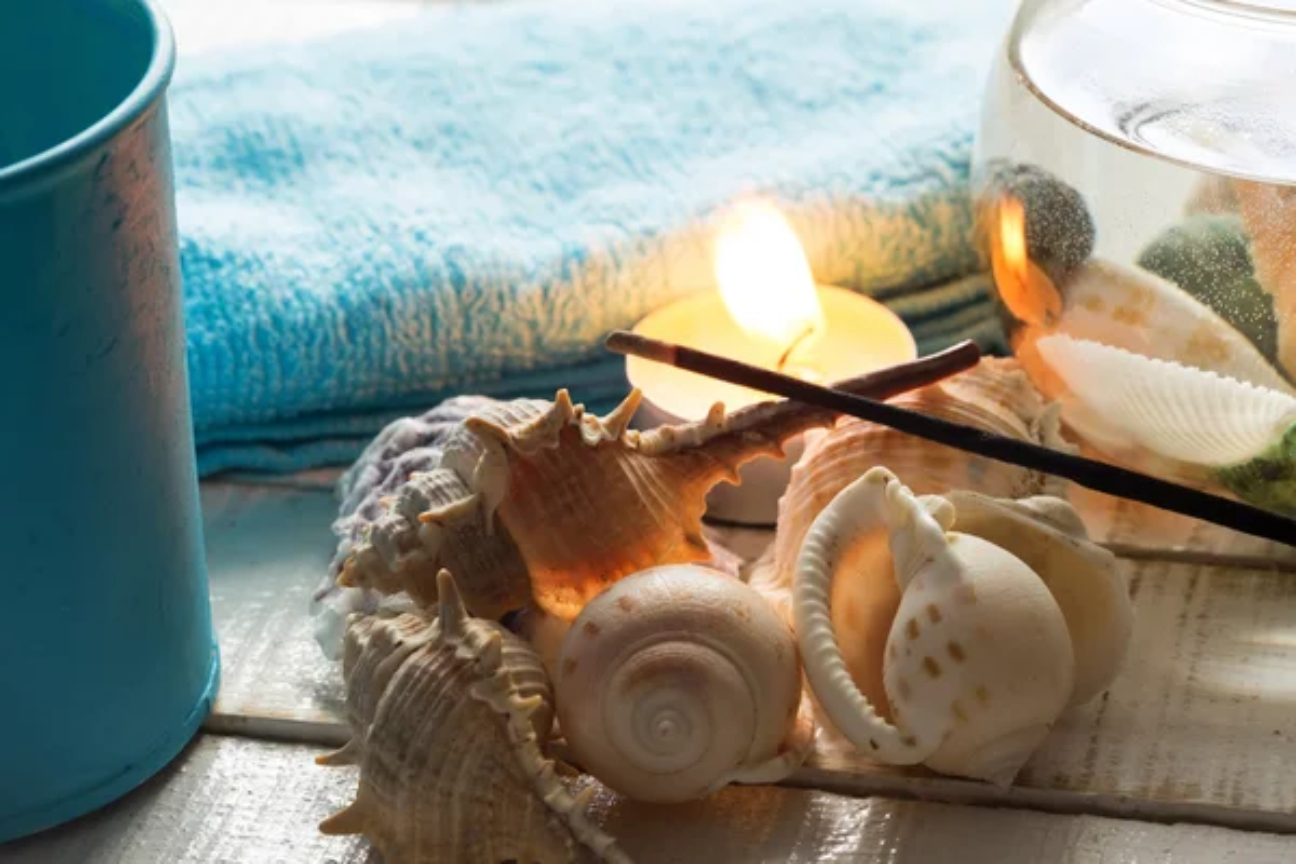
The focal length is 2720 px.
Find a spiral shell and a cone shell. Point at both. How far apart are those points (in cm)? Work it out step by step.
Spiral shell: at (923, 476), depth: about 36.3 cm
Cone shell: at (681, 687), depth: about 33.2 cm
Difference in the image plane: about 4.1 cm
Depth difference = 36.3 - 33.2 = 3.1 cm
Distance = sqrt(difference in the image plane^2 + depth difference^2) = sqrt(4.1^2 + 3.1^2) = 5.1 cm
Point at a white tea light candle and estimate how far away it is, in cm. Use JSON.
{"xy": [761, 338], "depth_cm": 41.4}
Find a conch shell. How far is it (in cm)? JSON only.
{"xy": [562, 502], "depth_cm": 35.1}
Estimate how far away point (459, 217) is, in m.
0.437
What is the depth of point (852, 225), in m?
0.429
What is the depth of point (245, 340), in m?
0.412
